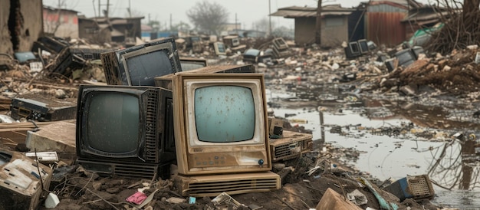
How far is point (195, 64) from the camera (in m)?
6.953
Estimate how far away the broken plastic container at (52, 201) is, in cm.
394.1
